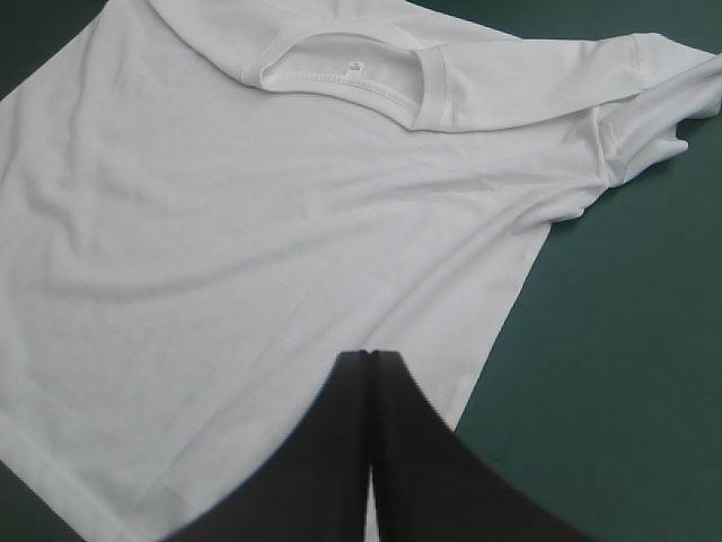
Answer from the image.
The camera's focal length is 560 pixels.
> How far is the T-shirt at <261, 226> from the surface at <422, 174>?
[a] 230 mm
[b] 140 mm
b
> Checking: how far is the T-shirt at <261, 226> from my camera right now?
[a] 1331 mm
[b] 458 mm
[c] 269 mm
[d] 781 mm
b
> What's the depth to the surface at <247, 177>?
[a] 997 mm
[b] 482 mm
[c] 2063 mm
b
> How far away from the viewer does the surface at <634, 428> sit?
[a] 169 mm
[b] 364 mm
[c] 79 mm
b
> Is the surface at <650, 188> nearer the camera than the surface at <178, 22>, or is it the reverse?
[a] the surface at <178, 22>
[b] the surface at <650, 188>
b
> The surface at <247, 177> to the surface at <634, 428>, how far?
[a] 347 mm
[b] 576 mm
a
